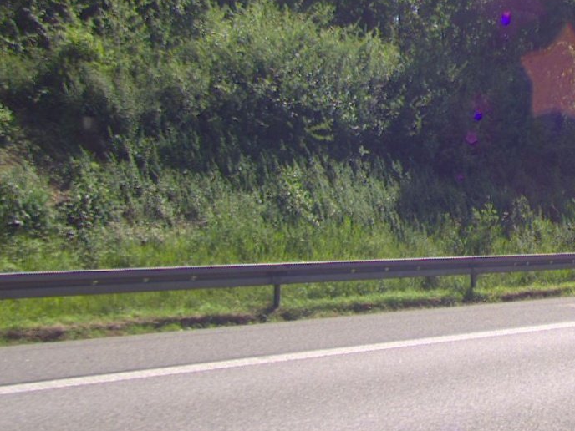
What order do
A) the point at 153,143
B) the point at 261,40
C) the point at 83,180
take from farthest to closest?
the point at 261,40 > the point at 153,143 > the point at 83,180

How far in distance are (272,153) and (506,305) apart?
797 cm

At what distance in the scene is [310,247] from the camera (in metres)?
17.1

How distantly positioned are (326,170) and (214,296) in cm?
617

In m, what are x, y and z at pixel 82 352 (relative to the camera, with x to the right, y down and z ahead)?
(-2.15, 1.42, 9.53)

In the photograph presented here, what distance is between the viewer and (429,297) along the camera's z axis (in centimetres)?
1383

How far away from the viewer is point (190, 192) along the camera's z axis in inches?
705

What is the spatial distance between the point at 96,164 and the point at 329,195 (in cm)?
485

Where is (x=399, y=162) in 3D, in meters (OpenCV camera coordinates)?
(2.98, -1.35, 21.83)

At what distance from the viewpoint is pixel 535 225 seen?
68.6ft

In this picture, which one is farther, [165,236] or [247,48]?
[247,48]

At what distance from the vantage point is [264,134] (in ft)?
68.6

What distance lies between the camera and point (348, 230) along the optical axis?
1766cm

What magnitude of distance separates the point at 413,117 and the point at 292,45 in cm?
369

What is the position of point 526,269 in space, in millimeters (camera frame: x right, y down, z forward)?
(4477, 974, 15109)

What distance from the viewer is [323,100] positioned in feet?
68.7

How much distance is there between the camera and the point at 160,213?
1732cm

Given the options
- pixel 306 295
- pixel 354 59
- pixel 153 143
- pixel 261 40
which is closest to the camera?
pixel 306 295

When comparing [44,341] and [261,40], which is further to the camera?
[261,40]

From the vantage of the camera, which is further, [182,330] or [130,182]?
[130,182]

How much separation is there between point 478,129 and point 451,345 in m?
15.4

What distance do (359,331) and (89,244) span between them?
6.59 meters

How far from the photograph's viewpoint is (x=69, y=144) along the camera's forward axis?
59.8ft
